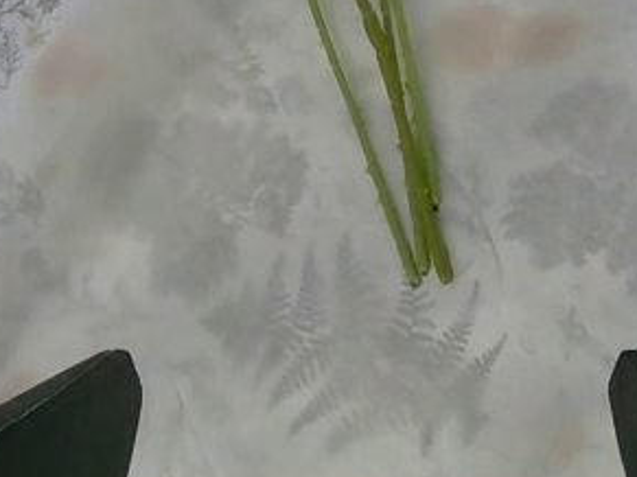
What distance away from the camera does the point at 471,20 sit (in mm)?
419

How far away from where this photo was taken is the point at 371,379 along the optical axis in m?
0.375

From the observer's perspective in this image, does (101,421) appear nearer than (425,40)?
Yes

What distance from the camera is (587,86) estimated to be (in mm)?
375

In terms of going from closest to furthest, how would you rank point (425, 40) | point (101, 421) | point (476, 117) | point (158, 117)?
point (101, 421), point (476, 117), point (425, 40), point (158, 117)

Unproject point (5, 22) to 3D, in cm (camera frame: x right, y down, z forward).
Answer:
(-21.7, -15.0, 61.6)

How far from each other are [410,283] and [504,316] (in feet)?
0.154

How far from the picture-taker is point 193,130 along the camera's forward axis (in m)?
0.484

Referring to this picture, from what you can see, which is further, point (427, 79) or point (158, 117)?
point (158, 117)

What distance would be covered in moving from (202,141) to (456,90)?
0.483 ft

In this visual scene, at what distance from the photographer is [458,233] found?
1.249 ft

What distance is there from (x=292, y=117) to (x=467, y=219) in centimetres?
12.1

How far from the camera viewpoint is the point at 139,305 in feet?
1.500

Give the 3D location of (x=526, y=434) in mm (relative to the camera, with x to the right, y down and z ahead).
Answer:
(83, 78, 333)

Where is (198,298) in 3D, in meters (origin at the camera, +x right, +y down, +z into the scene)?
(-0.060, 0.031, 0.439)

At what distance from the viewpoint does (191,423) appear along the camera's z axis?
41.4 centimetres

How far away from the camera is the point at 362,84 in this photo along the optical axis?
438mm

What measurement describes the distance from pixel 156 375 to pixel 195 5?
0.735 ft

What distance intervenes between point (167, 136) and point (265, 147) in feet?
0.229

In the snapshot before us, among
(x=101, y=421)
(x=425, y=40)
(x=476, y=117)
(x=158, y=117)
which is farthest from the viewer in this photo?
(x=158, y=117)

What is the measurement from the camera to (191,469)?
405mm

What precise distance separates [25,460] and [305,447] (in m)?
0.282
